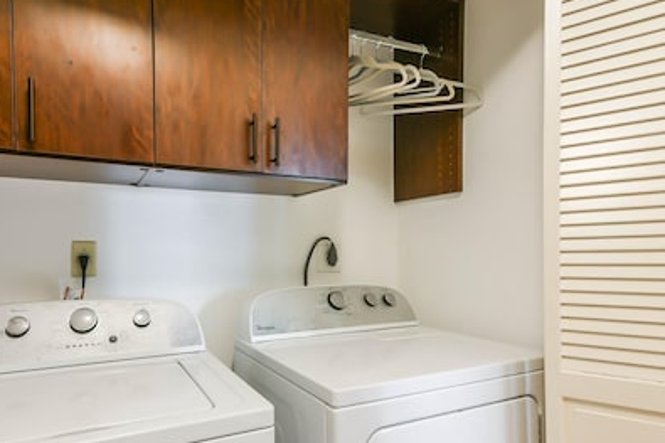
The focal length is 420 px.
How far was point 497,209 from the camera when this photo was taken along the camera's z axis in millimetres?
1773

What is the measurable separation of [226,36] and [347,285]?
1056 millimetres

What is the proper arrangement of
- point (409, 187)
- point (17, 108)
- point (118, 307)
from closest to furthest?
point (17, 108) → point (118, 307) → point (409, 187)

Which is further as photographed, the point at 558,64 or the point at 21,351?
the point at 558,64

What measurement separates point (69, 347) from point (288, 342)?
0.71 meters

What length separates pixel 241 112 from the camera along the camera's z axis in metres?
1.32

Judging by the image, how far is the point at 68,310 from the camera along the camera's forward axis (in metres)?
1.22

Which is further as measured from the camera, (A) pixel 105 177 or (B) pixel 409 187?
(B) pixel 409 187

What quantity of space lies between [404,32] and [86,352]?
1.86 metres

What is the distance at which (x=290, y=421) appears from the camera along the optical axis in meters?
1.13

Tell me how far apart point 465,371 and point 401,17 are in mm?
1494

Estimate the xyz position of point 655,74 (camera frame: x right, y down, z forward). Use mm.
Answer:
(770, -346, 1155)

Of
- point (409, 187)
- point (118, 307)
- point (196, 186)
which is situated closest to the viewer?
point (118, 307)

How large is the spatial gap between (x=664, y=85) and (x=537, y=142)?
1.70ft

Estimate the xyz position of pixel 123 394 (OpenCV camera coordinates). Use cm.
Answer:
(-50, 41, 93)

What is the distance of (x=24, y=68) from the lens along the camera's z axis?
3.32ft

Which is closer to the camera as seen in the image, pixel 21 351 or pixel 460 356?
pixel 21 351

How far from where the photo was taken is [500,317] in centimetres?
172

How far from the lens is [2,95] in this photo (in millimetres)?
980

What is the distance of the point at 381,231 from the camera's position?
2156 millimetres

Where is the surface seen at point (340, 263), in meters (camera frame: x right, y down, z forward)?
(0.03, 0.20, 1.98)

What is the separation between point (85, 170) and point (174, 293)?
0.58 m

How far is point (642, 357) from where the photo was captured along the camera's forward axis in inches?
44.9
